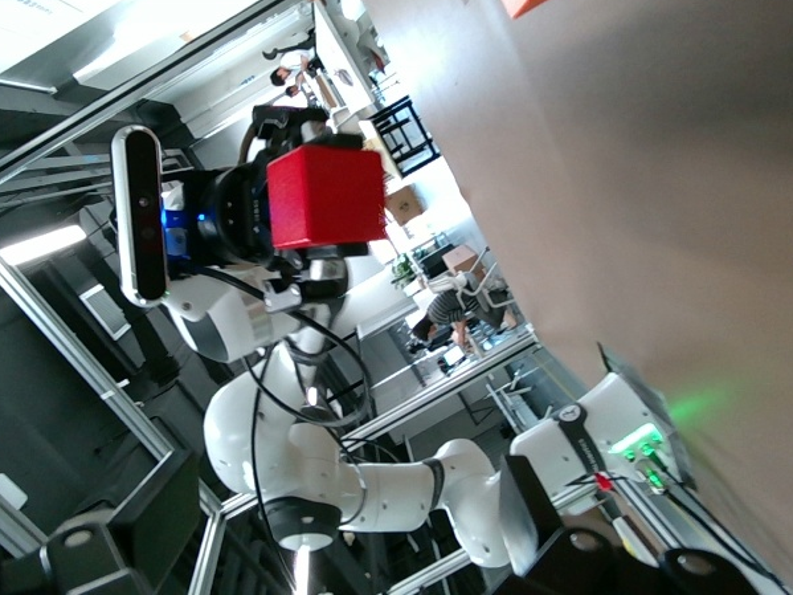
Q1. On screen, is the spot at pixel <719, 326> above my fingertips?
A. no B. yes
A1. B. yes

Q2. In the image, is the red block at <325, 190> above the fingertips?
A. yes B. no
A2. A. yes

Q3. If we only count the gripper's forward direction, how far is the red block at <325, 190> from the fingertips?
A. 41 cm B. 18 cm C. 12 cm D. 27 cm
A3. C. 12 cm

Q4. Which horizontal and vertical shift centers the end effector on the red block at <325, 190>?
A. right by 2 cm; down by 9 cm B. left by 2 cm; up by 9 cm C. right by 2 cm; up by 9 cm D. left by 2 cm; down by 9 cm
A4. B. left by 2 cm; up by 9 cm

